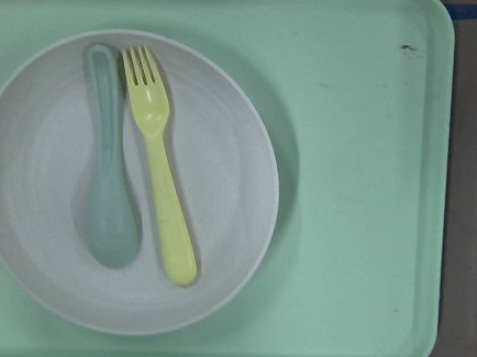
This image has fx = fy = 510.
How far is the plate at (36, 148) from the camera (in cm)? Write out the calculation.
Physical span ≈ 20.0 cm
Edge pixels: (41, 53), (213, 311)
Span in the image = √((213 − 41)² + (311 − 53)²) = 310 px
Distance from the camera = focal length × physical span / span in the image = 510 × 20.0 / 310 = 32.9 cm
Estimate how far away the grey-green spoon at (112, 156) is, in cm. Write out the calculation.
Physical span ≈ 15.0 cm
Edge pixels: (112, 49), (112, 267)
Span in the image = 267 − 49 = 218 px
Distance from the camera = focal length × physical span / span in the image = 510 × 15.0 / 218 = 35.1 cm
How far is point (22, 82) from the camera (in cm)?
32.5
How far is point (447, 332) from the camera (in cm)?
37.2
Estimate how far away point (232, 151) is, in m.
0.349
